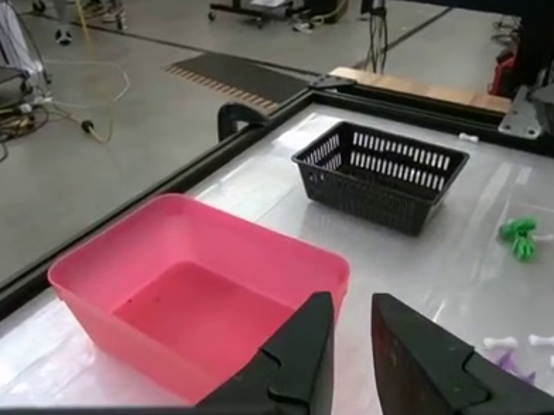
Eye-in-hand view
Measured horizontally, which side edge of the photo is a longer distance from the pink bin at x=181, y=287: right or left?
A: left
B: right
B: right
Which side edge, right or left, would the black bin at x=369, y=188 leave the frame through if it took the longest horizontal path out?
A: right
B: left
B: left
